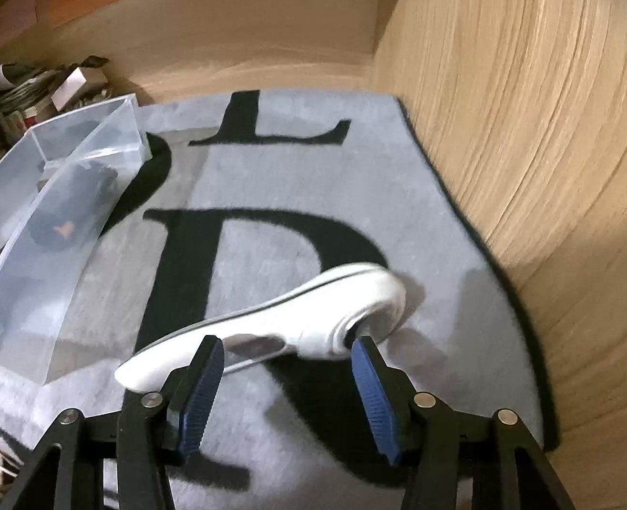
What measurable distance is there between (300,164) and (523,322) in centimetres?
22.2

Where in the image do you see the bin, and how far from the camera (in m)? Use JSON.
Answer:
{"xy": [56, 204], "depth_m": 0.136}

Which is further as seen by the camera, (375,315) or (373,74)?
(373,74)

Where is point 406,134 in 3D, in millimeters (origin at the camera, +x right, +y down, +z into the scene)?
(101, -128, 284)

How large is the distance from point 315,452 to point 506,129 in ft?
0.724

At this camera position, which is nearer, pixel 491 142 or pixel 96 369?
pixel 96 369

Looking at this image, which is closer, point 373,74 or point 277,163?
point 277,163

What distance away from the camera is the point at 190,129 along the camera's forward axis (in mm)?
304

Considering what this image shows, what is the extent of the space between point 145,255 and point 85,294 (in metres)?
0.055

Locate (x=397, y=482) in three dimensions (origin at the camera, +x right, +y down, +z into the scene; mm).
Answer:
(44, 108, 106)

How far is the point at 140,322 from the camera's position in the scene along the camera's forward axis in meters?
0.154

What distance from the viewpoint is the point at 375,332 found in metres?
0.140

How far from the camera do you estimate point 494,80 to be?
150mm

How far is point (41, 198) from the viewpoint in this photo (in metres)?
0.120

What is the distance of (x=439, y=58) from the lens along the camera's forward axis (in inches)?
8.26

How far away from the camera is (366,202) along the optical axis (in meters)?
0.231

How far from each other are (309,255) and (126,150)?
20.2 cm

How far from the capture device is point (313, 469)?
0.362 ft
